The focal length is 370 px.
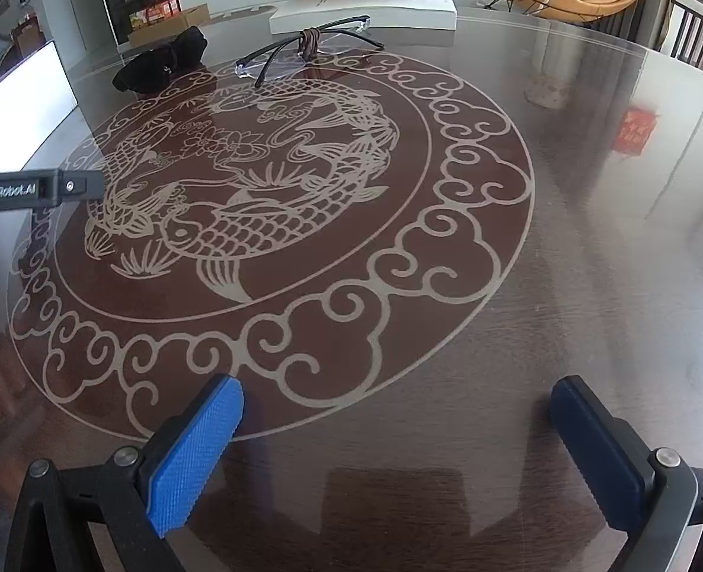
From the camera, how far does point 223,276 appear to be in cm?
14.9

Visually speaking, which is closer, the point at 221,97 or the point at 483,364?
the point at 483,364

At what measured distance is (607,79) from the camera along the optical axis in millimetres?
247

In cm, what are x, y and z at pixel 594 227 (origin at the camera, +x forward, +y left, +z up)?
(14.6, -11.6, 2.8)

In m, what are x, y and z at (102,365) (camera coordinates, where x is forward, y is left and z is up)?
(0.129, 0.109, -0.035)

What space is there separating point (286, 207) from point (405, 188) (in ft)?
0.19

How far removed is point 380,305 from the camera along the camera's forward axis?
134 millimetres

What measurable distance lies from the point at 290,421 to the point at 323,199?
0.333 ft

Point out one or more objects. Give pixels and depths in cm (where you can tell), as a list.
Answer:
- white board (15, 116)
- black cloth pouch (161, 63): 26.1 cm
- round brown table (595, 233): 14.4 cm
- white flat box (364, 10): 30.8 cm

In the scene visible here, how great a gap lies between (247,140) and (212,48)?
0.818 feet

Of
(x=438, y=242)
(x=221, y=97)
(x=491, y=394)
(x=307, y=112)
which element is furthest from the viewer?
(x=221, y=97)

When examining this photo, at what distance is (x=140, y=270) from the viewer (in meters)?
0.16

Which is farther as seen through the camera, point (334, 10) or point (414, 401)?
point (334, 10)

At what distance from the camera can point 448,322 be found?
0.13 metres

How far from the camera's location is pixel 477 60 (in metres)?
0.26

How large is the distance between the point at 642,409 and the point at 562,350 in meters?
0.04

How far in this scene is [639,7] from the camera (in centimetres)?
120.4

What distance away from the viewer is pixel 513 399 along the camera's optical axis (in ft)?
0.36
